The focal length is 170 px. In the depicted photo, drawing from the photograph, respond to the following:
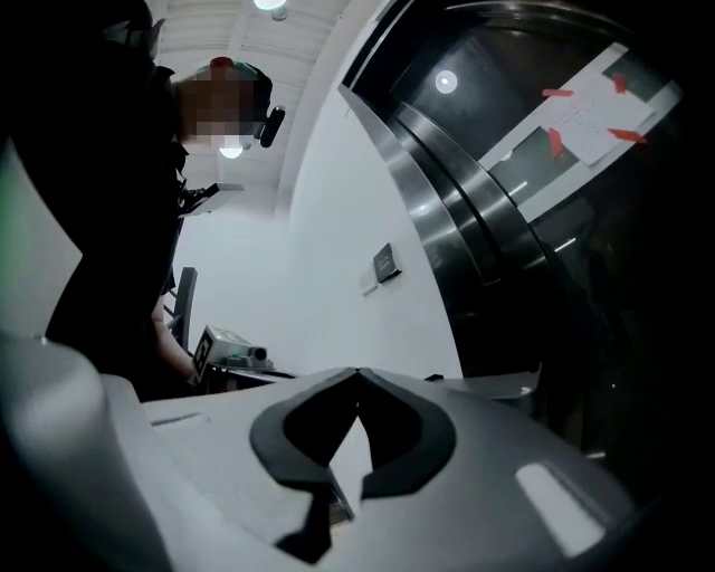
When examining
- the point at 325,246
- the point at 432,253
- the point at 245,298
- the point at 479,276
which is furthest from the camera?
the point at 245,298

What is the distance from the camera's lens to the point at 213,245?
7.017ft

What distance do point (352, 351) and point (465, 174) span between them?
0.681 meters

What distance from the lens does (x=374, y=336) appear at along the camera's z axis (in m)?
0.482

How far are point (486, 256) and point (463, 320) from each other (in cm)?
11.9

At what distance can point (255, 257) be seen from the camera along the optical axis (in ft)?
7.838

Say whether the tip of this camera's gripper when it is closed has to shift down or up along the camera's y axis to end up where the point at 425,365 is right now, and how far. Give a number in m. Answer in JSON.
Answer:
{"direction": "down", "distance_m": 0.114}

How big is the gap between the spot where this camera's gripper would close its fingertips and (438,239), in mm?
254

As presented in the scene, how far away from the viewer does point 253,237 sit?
2.507 meters

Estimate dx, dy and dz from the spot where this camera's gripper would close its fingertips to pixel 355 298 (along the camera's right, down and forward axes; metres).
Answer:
(-0.001, -0.005, 0.478)

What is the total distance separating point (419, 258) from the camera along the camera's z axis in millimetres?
359

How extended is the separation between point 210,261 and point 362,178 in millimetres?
2621

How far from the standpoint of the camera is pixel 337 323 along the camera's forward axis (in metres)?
0.682

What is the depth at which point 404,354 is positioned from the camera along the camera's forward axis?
37.4cm

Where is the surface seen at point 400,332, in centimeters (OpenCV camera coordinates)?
(10.3, 11.5, 39.6)

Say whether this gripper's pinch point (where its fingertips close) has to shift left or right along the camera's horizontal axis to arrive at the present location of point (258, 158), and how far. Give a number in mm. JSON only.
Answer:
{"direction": "left", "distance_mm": 1845}

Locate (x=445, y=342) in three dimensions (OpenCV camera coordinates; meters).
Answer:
(0.159, 0.105, 0.281)

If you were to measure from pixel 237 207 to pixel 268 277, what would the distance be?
161.8cm

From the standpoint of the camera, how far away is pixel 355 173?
26.61 inches

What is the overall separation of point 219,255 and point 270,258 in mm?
812

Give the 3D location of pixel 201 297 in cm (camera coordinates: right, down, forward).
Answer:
(-212.9, 17.0, 180.4)

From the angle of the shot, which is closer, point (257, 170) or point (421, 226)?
point (421, 226)

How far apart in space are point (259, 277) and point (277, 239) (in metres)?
0.767

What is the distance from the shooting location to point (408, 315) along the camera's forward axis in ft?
1.244

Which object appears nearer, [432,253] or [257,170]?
[432,253]

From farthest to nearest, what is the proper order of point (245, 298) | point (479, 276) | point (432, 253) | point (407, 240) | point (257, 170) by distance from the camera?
point (257, 170), point (245, 298), point (407, 240), point (432, 253), point (479, 276)

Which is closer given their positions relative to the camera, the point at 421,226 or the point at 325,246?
the point at 421,226
